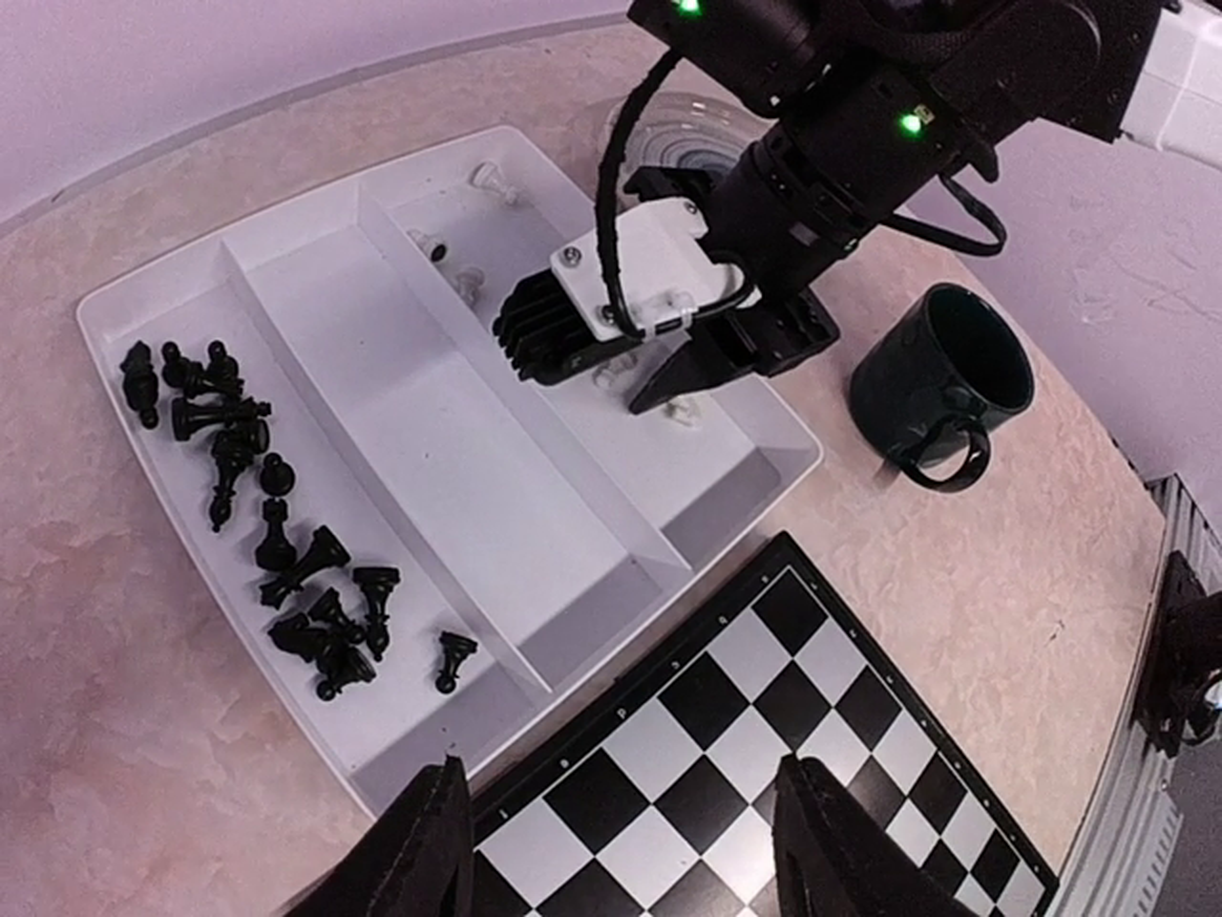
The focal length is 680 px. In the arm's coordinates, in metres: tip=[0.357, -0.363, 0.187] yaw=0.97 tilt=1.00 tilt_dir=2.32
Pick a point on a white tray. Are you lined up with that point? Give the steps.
White tray: pixel (545, 516)
Spot straight below the gripper: (484, 798)
Offset right in the picture ≈ 0.024 m
Offset up in the picture ≈ 0.123 m
Picture right, in the arm's axes = (cos(yaw), sin(yaw)) = (cos(0.97), sin(0.97)) = (0.565, 0.825)
Picture up, in the arm's axes = (-sin(yaw), cos(yaw)) = (-0.825, 0.565)
Move = offset right × picture right + offset up × picture up = 0.024 × (0.565, 0.825) + 0.123 × (-0.825, 0.565) = (-0.088, 0.089) m
Goal = tip + move = (0.357, -0.363) + (-0.088, 0.089) = (0.269, -0.274) m
Length of the move = √((-0.088)² + 0.089²) = 0.125 m
Lined up (within 0.02 m)? 0.125 ≥ 0.02, so no
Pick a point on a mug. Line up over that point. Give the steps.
Mug: pixel (948, 377)
Spot straight below the gripper: (484, 798)
Offset right in the picture ≈ 0.221 m
Offset up in the picture ≈ 0.193 m
Picture right, in the arm's axes = (cos(yaw), sin(yaw)) = (cos(0.97), sin(0.97)) = (0.565, 0.825)
Picture up, in the arm's axes = (-sin(yaw), cos(yaw)) = (-0.825, 0.565)
Move = offset right × picture right + offset up × picture up = 0.221 × (0.565, 0.825) + 0.193 × (-0.825, 0.565) = (-0.034, 0.291) m
Goal = tip + move = (0.357, -0.363) + (-0.034, 0.291) = (0.323, -0.072) m
Length of the move = √((-0.034)² + 0.291²) = 0.293 m
Lined up before the move (within 0.02 m)? 0.293 ≥ 0.02, so no
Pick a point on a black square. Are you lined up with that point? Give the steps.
Black square: pixel (596, 801)
Spot straight below the gripper: (484, 798)
Offset right in the picture ≈ 0.044 m
Offset up in the picture ≈ 0.000 m
Picture right, in the arm's axes = (cos(yaw), sin(yaw)) = (cos(0.97), sin(0.97)) = (0.565, 0.825)
Picture up, in the arm's axes = (-sin(yaw), cos(yaw)) = (-0.825, 0.565)
Move = offset right × picture right + offset up × picture up = 0.044 × (0.565, 0.825) + 0.000 × (-0.825, 0.565) = (0.025, 0.036) m
Goal = tip + move = (0.357, -0.363) + (0.025, 0.036) = (0.382, -0.327) m
Length of the move = √(0.025² + 0.036²) = 0.044 m
Lined up (within 0.02 m)? 0.044 ≥ 0.02, so no
